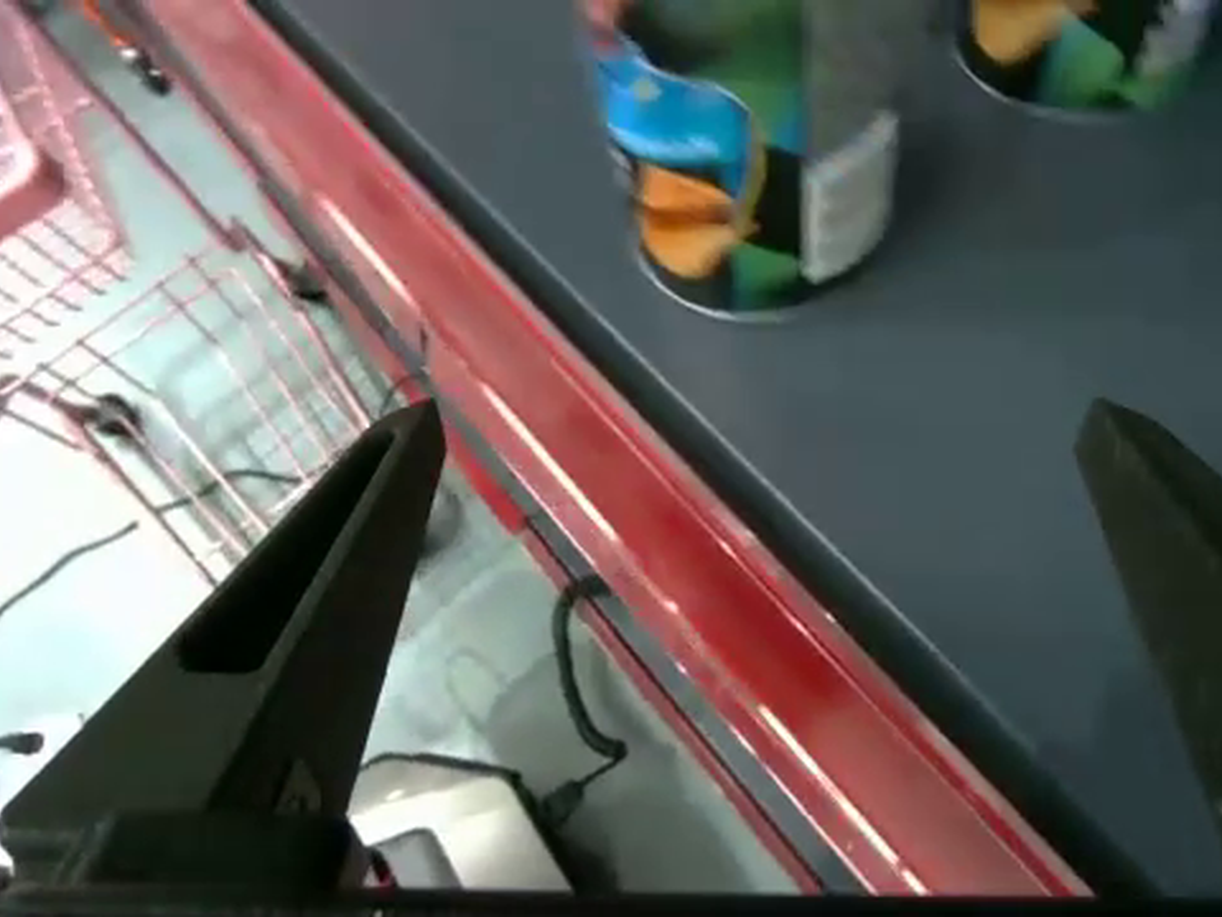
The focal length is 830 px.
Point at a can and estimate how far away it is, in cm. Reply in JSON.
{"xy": [749, 85], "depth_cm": 13.8}
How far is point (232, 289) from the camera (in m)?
1.425
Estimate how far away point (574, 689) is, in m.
1.057
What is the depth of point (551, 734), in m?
1.056
